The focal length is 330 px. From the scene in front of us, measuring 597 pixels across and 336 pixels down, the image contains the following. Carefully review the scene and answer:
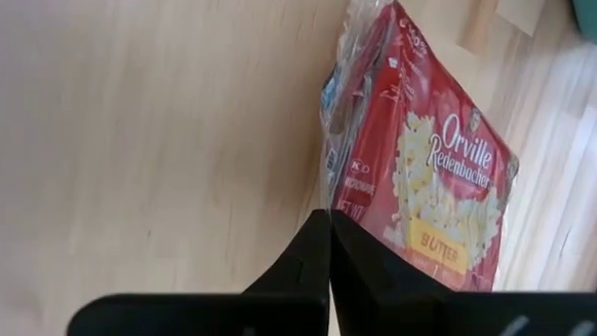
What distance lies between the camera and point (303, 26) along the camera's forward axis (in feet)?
0.44

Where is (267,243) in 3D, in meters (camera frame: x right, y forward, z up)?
(-0.014, 0.150, -0.034)

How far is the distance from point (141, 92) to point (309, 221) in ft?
0.24

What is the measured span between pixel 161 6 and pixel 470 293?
0.12 meters

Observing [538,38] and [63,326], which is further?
[538,38]

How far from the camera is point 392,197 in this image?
5.18 inches

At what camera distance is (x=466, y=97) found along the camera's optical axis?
0.539 feet

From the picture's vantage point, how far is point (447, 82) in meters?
0.15

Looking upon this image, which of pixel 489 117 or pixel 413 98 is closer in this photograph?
pixel 413 98

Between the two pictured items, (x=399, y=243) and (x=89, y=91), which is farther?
(x=399, y=243)

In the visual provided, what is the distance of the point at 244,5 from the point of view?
122mm

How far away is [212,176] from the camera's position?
131 mm

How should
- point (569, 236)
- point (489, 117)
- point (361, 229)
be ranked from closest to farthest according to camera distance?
1. point (361, 229)
2. point (489, 117)
3. point (569, 236)

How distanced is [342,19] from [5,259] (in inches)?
5.92

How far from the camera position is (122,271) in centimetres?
12.4

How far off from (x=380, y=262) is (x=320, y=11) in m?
0.11

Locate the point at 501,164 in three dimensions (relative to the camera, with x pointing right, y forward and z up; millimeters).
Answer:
(117, 189, 2)

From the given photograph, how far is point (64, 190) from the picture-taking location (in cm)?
10.9

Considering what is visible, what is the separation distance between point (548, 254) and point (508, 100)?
0.527ft

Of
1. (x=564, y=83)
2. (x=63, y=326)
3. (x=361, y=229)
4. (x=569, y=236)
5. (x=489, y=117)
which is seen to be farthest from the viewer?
(x=569, y=236)

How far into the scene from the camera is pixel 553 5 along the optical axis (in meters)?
0.20

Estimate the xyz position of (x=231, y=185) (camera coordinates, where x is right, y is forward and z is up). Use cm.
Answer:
(-2.7, 13.6, -0.7)

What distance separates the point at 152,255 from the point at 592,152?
1.113 feet
